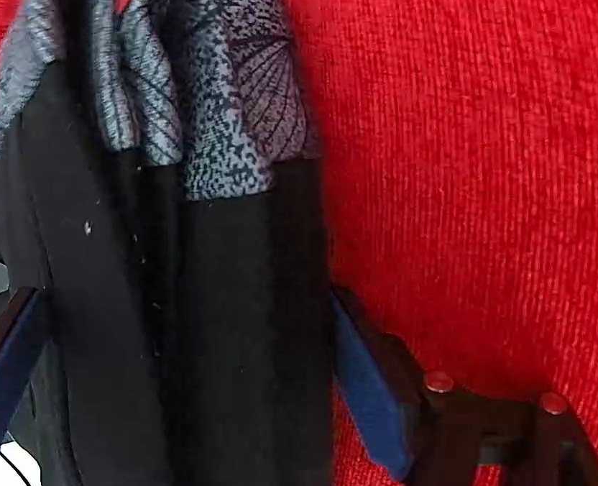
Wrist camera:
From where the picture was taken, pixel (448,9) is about 0.090 meters away.
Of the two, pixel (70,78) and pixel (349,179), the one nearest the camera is pixel (70,78).
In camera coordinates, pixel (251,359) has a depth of 0.099 meters.
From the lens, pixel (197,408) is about 0.104 meters away.
